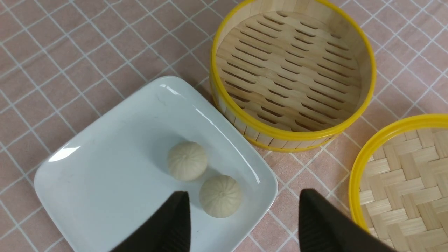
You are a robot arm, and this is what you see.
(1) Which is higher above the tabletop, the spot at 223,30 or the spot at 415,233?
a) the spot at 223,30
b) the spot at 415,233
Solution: a)
